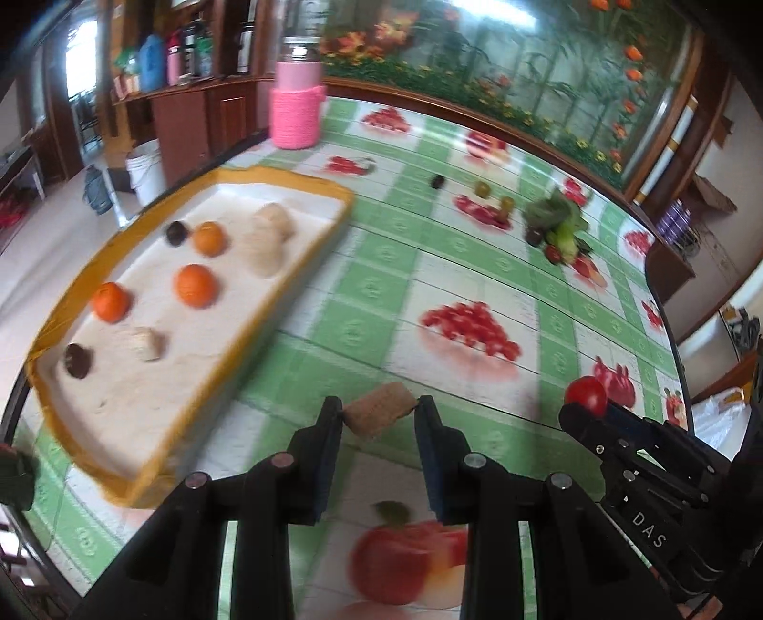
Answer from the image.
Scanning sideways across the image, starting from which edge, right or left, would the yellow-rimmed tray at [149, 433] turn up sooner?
left
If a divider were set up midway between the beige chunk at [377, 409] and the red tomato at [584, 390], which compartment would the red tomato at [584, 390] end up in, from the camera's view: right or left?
right
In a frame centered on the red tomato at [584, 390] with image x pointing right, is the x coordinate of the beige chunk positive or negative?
negative
